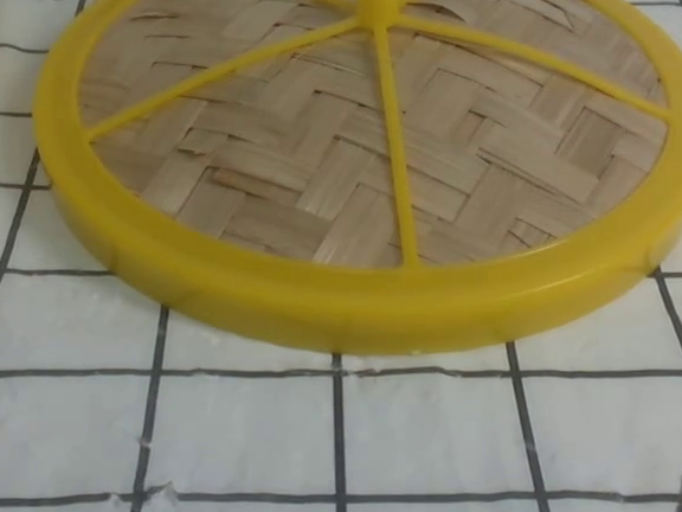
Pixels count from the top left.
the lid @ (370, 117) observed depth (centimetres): 33.3
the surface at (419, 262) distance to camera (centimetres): 29.8
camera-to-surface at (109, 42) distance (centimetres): 37.4
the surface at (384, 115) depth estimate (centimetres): 33.4
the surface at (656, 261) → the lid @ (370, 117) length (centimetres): 9.6
